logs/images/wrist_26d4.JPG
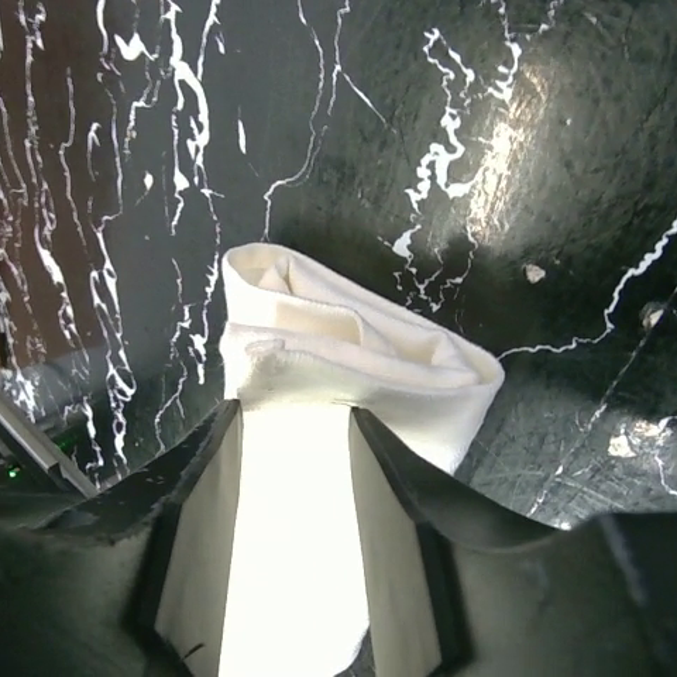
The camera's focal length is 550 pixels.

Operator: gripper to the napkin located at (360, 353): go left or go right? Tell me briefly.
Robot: Right, that's it.
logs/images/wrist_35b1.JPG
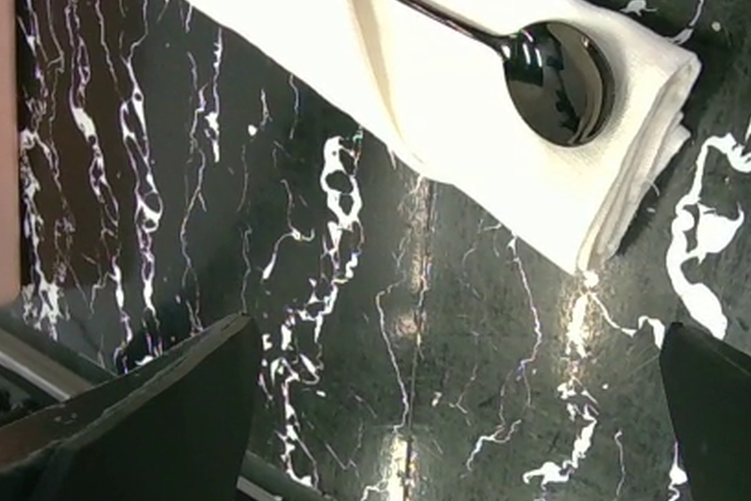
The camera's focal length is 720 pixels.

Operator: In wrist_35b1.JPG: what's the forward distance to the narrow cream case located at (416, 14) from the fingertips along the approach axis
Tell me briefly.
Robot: About 6.4 inches along the axis.
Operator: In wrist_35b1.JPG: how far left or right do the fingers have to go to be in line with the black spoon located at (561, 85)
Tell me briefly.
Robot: 1.4 inches right, roughly.
